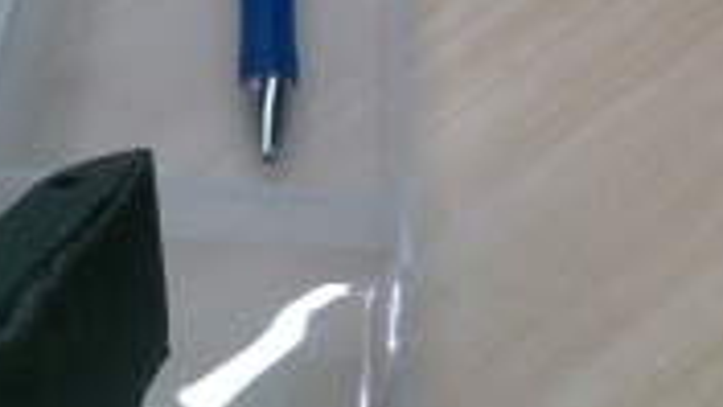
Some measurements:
Ranking the spot at x=88, y=318 and the spot at x=277, y=376 by depth, the farther comes out as the spot at x=277, y=376.
The distance between the lens and the spot at x=556, y=228 is 17.6 centimetres.
The straight-line distance between the spot at x=211, y=10 and the spot at x=642, y=76 is 9.6 centimetres.
From the spot at x=556, y=228 to the spot at x=277, y=376 it is 6.2 centimetres.
